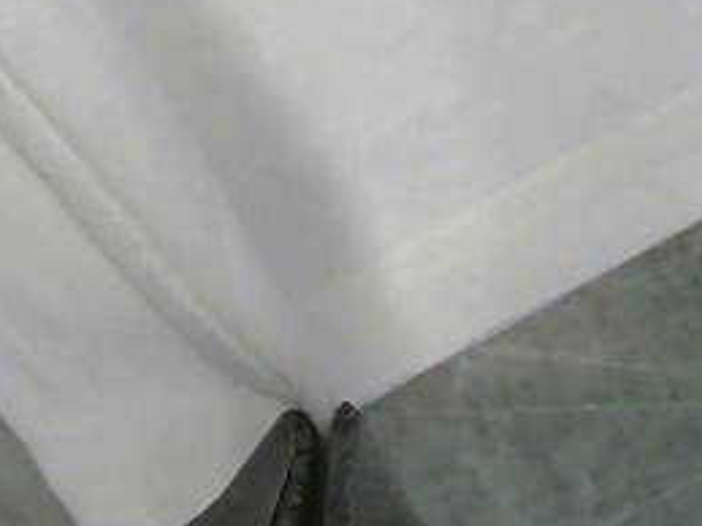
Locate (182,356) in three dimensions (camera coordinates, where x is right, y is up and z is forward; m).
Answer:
(-0.031, -0.018, 0.199)

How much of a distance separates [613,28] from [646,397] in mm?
79

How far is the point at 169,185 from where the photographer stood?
0.614 feet

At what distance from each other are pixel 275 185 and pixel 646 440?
10.0 centimetres

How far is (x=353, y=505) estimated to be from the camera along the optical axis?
105mm

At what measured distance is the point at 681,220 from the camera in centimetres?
20.8

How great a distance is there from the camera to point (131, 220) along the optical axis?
18.6 cm

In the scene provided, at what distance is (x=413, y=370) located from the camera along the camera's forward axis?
0.211 meters

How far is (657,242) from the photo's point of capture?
209 millimetres

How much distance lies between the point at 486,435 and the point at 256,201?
71 mm

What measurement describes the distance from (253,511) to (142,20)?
0.328 feet

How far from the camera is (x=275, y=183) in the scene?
19.1 centimetres

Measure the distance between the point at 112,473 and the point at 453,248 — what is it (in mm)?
79

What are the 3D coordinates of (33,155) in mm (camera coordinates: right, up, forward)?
(-52, 18, 178)

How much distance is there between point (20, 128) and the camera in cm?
17.5

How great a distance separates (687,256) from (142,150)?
0.109m

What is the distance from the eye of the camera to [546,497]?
0.752ft

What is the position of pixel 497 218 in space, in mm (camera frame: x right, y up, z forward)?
(28, 8, 201)
